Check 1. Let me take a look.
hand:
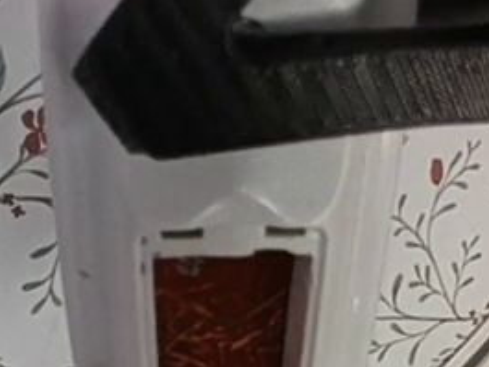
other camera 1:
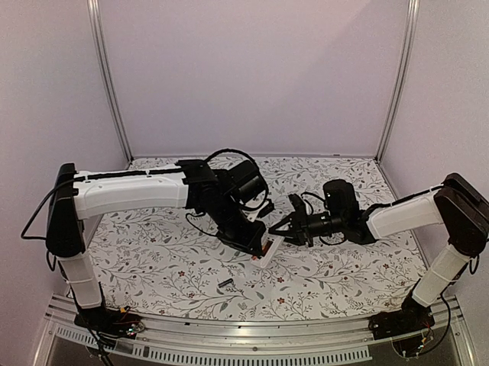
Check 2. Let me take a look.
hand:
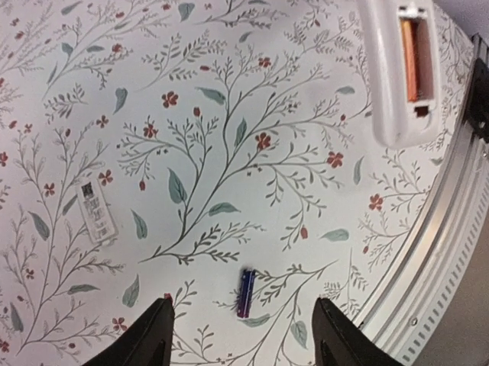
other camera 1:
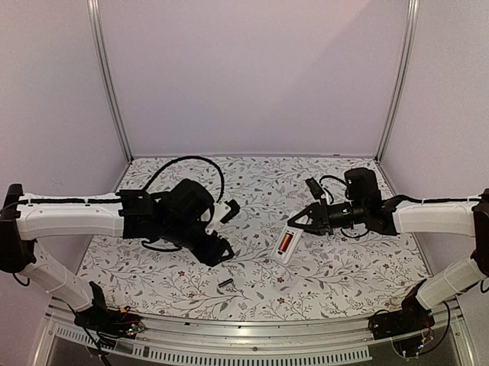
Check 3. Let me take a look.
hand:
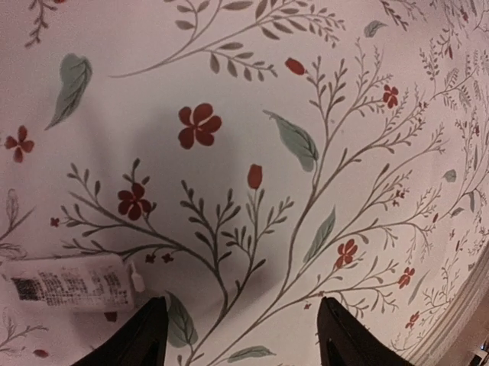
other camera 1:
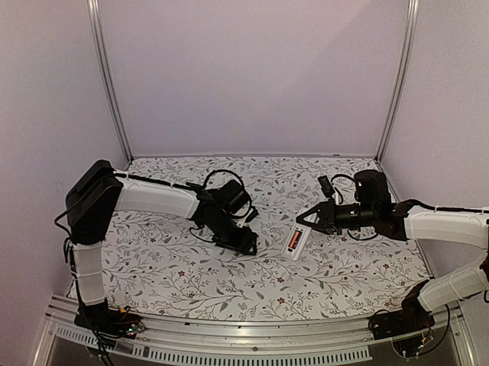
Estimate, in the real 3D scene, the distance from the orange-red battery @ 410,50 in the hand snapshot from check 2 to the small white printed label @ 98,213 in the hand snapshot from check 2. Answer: About 25.4 centimetres
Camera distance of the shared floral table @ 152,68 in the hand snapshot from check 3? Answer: About 8.3 centimetres
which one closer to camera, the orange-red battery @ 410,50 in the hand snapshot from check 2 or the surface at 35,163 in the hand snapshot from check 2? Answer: The orange-red battery @ 410,50 in the hand snapshot from check 2
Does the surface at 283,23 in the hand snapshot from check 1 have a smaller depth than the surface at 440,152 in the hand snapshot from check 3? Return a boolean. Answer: True
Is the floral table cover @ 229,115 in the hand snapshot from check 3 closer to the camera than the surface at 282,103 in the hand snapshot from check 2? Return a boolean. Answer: True
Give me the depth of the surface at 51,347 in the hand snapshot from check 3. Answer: About 8.0 centimetres
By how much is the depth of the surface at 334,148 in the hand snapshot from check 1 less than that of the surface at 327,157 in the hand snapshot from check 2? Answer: 16.6 centimetres
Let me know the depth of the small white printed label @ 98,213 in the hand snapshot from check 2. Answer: About 20.3 centimetres
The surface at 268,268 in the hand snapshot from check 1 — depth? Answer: About 9.2 centimetres
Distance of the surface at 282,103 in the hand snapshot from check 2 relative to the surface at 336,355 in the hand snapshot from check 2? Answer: About 22.2 centimetres
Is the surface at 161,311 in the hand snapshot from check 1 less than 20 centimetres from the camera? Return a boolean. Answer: True
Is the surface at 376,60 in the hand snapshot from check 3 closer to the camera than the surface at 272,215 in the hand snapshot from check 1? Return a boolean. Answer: False
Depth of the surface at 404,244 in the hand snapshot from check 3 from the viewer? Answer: About 14.2 centimetres
